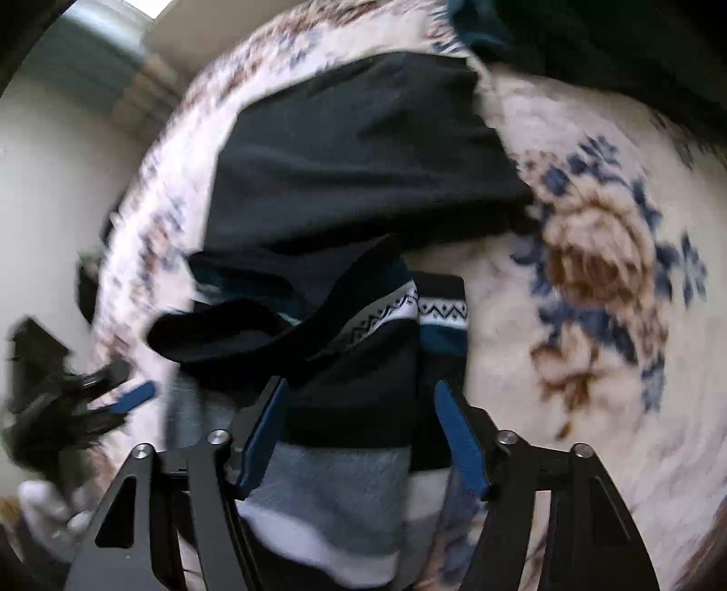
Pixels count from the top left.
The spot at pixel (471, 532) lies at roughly 12cm from the camera.
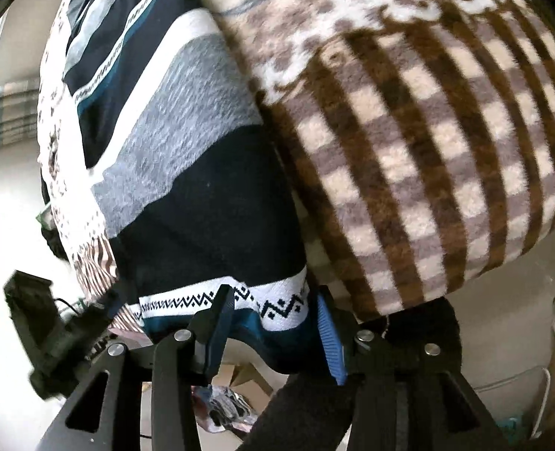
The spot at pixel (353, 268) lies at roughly 13cm from the camera.
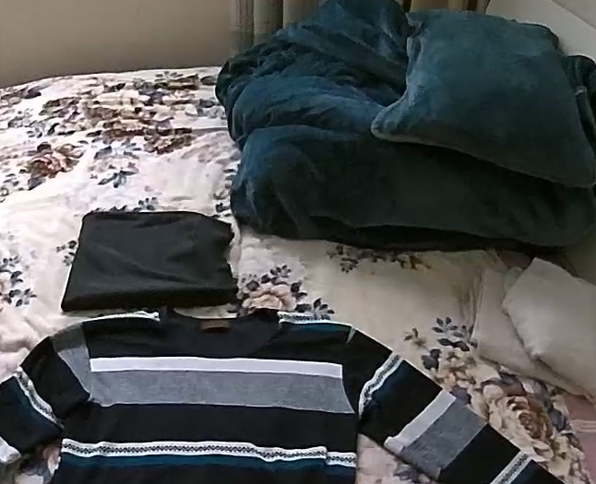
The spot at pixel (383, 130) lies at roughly 106cm from the camera.
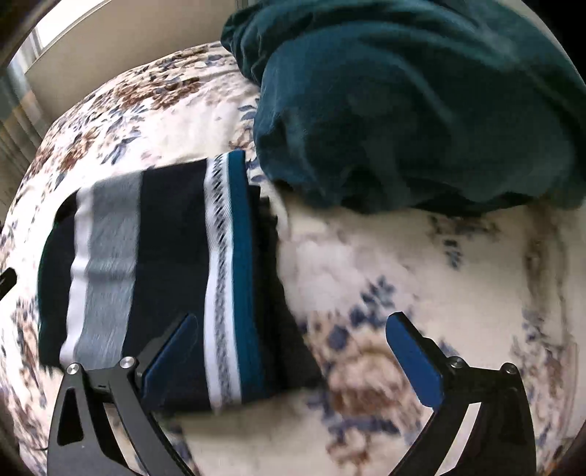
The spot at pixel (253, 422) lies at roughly 19cm from the camera.
